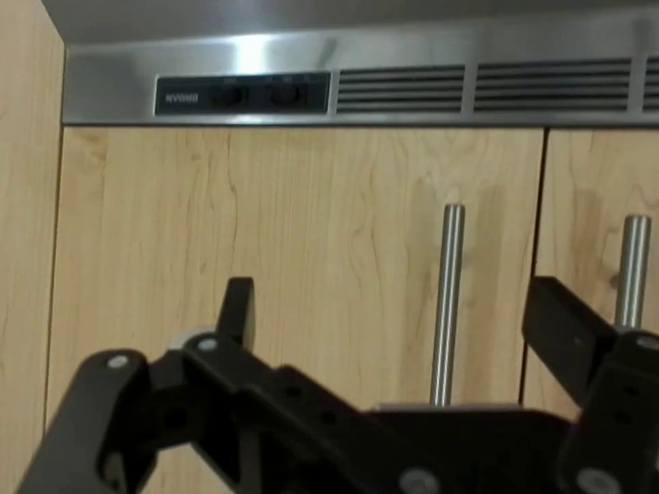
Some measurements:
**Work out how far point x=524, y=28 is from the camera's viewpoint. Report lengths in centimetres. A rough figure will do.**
31 cm.

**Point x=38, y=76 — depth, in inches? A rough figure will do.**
17 in.

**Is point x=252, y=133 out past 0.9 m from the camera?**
No.

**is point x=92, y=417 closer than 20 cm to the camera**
Yes.

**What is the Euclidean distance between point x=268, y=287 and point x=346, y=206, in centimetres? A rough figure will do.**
8 cm.

